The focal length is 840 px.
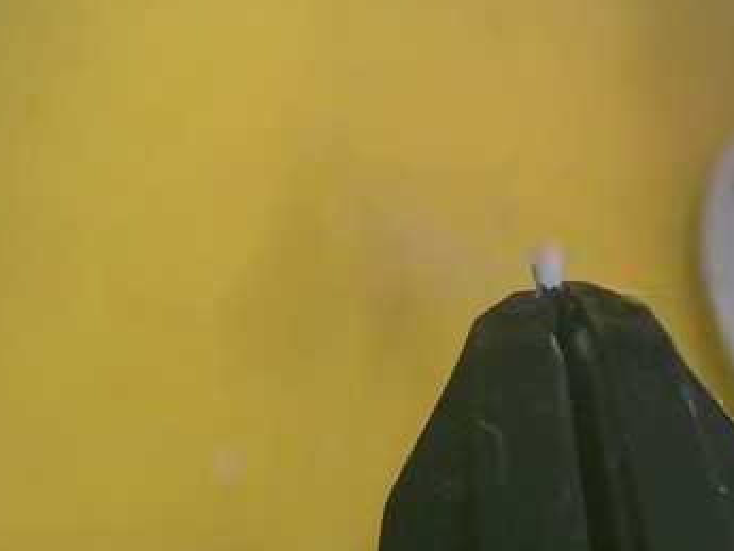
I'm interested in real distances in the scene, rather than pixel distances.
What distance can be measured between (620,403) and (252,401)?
8.8 cm

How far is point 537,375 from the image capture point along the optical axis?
75mm

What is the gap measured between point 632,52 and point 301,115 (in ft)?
0.320

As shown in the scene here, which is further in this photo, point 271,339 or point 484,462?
point 271,339

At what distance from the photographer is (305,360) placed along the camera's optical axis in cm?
15.2

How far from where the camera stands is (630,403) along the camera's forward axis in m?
0.069

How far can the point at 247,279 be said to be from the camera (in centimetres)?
15.6

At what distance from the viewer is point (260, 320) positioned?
0.153m

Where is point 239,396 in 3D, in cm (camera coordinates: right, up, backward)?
(-2.1, -2.0, -14.6)

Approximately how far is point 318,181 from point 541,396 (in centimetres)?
10.4

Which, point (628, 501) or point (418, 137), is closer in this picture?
point (628, 501)

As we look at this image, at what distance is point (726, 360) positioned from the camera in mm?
173

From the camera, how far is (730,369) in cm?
17.2

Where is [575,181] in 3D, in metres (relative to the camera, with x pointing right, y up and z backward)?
(0.048, 0.022, -0.188)

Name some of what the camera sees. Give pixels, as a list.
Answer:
- match (547, 269)

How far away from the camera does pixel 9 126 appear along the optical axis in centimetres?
15.9

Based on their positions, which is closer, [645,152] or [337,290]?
[337,290]

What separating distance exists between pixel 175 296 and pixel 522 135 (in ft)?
0.282
